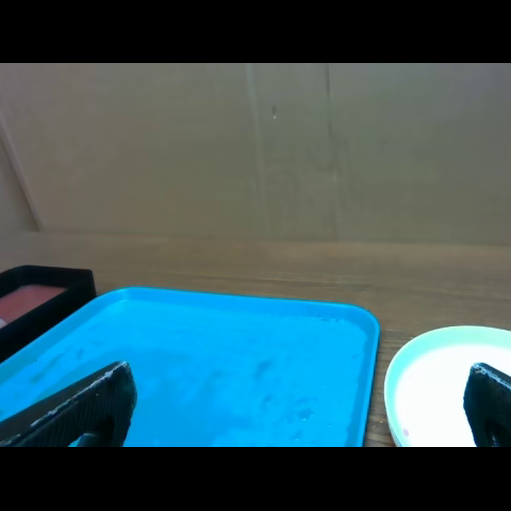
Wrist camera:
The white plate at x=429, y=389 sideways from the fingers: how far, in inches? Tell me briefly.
Maybe 4.6 inches right.
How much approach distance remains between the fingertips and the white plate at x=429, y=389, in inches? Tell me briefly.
About 6.2 inches.
